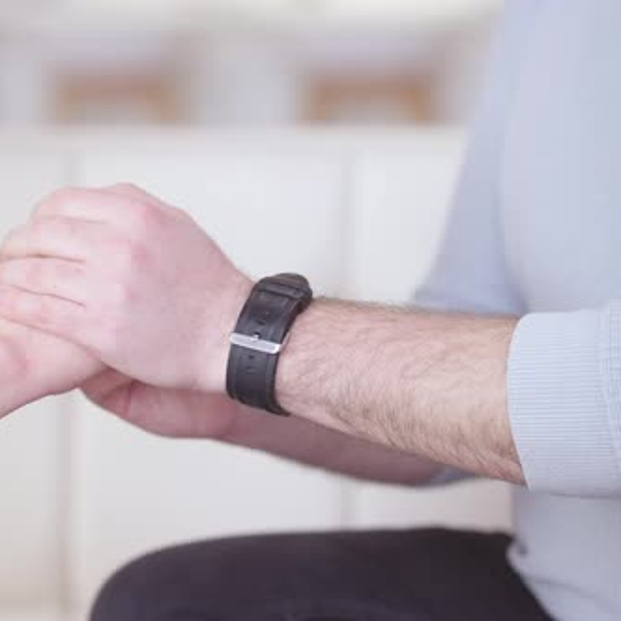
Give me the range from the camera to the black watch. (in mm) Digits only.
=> 1036
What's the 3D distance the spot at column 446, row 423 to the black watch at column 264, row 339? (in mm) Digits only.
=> 97
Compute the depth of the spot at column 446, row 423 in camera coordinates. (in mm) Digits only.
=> 996
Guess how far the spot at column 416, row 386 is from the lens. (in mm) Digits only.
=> 1004
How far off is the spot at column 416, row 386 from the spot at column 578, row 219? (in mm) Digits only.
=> 187
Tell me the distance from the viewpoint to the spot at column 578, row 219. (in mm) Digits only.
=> 1134
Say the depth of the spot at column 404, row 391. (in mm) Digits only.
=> 1006
